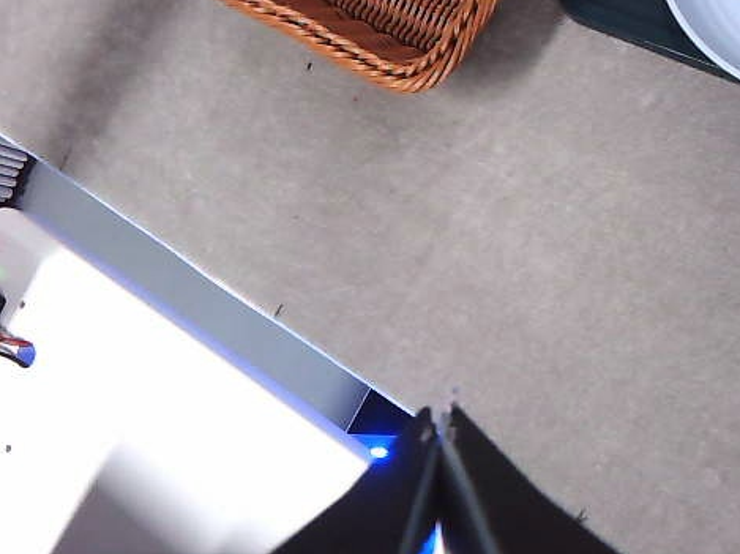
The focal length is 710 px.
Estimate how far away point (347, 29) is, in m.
0.40
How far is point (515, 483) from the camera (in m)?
0.10
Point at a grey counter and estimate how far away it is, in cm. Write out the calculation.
Position in the image: (584, 275)
Endpoints: (368, 377), (600, 35)
Apparent span = sqrt((600 - 368)^2 + (377 - 35)^2) = 413 px
Real span: about 23.1 cm
Depth = focal length * real span / apparent span = 710 * 23.1 / 413 = 39.7 cm
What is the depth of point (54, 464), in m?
0.49
